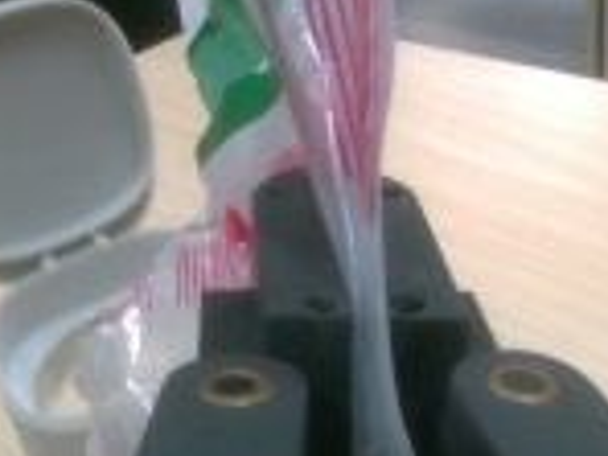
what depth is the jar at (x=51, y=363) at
10.3 in
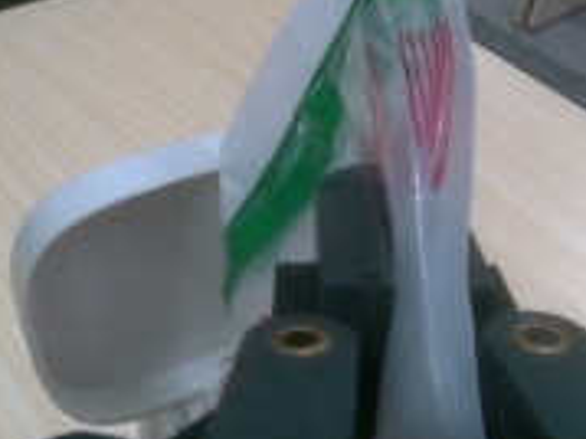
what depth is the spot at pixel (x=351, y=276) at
3.2 in
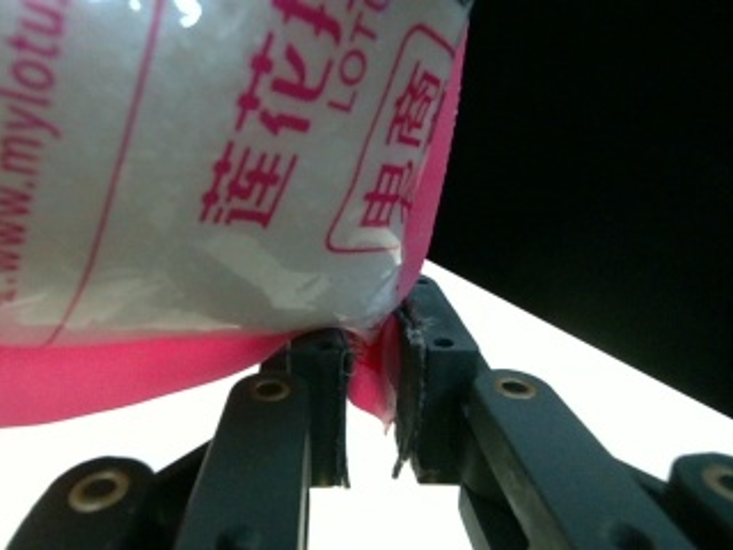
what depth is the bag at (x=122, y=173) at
2.0 in
